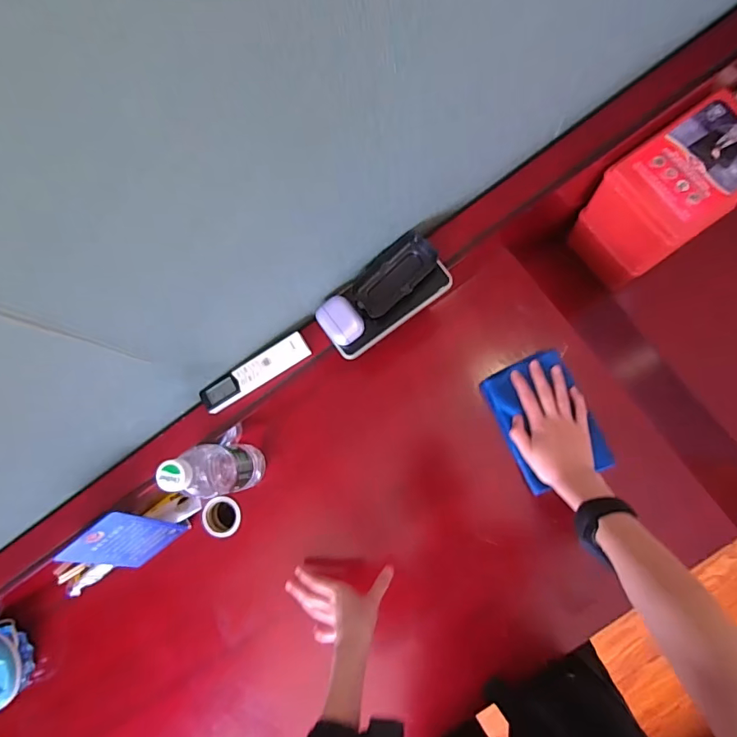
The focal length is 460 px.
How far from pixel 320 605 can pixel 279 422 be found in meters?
0.26

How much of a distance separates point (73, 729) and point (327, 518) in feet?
1.61

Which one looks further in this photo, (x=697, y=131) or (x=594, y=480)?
(x=697, y=131)

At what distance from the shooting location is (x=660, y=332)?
55.24 inches

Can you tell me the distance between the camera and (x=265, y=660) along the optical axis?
2.160 ft

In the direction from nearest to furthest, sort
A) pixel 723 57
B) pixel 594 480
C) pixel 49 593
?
1. pixel 594 480
2. pixel 723 57
3. pixel 49 593

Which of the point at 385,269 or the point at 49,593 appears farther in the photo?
the point at 49,593

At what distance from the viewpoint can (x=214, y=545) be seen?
26.57 inches

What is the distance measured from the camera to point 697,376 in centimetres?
132.6

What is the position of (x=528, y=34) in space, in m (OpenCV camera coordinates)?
(0.190, -0.396, 0.589)

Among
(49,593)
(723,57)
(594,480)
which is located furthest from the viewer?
(49,593)

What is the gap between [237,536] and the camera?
0.68 m

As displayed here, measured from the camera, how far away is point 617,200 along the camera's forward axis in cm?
66.7

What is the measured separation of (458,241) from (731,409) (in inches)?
42.09

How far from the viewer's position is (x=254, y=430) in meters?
0.69

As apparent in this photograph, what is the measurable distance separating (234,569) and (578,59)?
81.7 cm

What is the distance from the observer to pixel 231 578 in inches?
26.41

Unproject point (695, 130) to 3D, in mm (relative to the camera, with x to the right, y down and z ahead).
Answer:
(429, -309, 642)

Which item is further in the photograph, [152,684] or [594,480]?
[152,684]

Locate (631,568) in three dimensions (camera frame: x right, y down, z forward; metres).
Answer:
(0.257, 0.198, 0.445)

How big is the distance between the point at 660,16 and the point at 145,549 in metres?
0.93

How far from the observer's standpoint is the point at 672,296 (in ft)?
4.45

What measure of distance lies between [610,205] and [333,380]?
47.0cm
